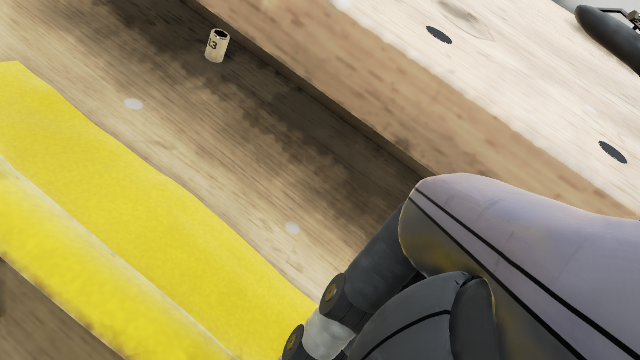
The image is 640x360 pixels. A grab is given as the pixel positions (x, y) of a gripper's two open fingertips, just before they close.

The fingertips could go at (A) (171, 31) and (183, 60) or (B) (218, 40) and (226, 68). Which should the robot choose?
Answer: B

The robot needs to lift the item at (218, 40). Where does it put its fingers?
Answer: [[195, 45], [234, 60]]

